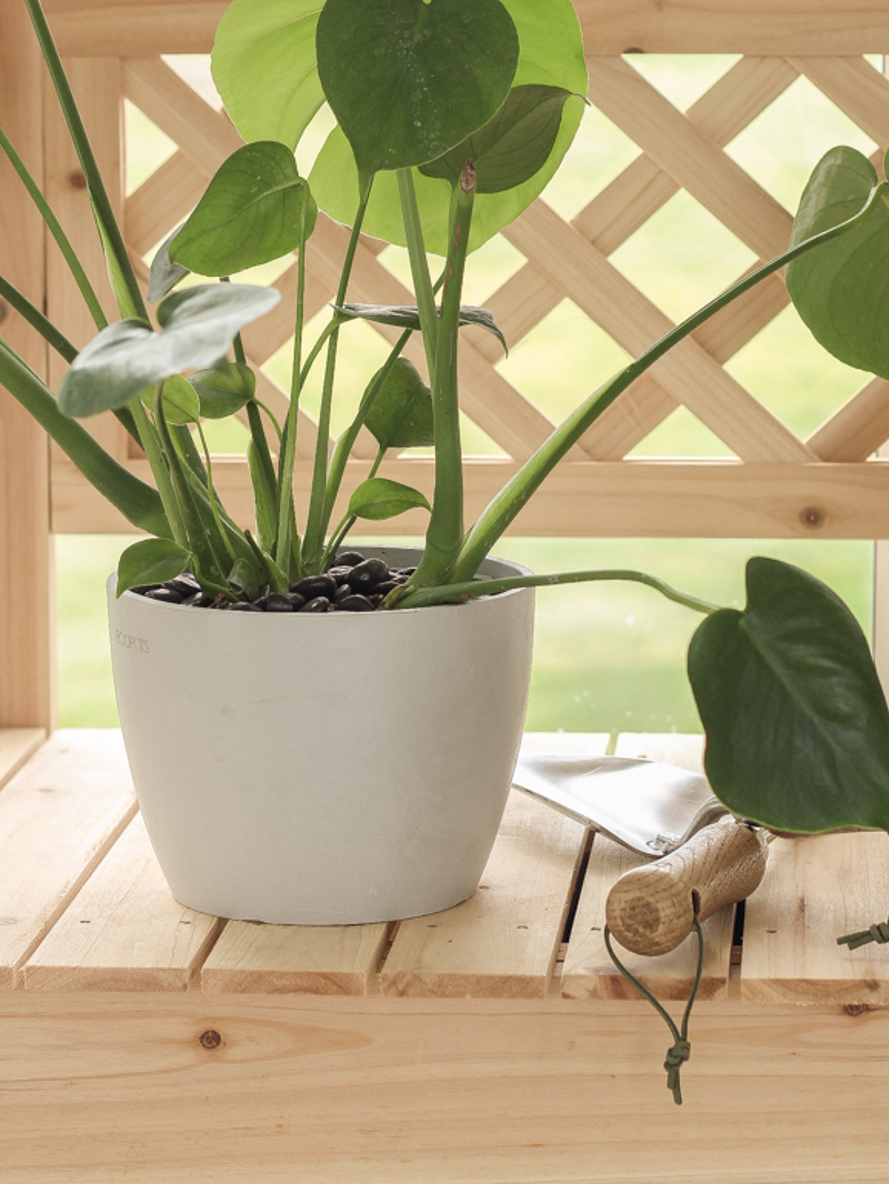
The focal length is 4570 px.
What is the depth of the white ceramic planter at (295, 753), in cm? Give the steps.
Endpoints: (117, 708), (526, 708)
True span ~ 20.5 cm
Apparent span = 526 - 117 = 409 px
Distance = focal length * true span / apparent span = 4570 * 20.5 / 409 = 229.1 cm
